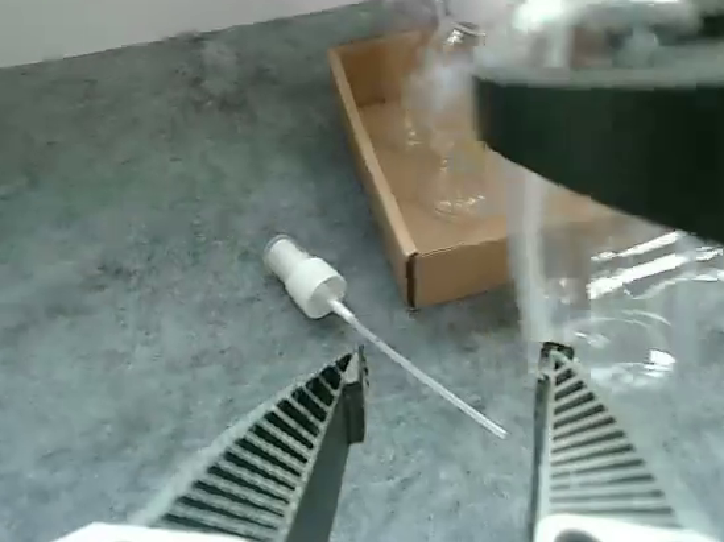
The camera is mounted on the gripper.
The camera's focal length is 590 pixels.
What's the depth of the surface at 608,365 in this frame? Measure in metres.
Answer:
~0.247 m
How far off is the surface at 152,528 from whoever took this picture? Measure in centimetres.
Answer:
~8.3 cm
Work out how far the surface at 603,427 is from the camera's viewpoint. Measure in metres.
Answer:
~0.098 m
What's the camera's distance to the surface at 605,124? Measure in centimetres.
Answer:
~8.3 cm
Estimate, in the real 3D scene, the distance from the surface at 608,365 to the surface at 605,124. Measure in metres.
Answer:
~0.188 m
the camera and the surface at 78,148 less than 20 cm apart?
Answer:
no
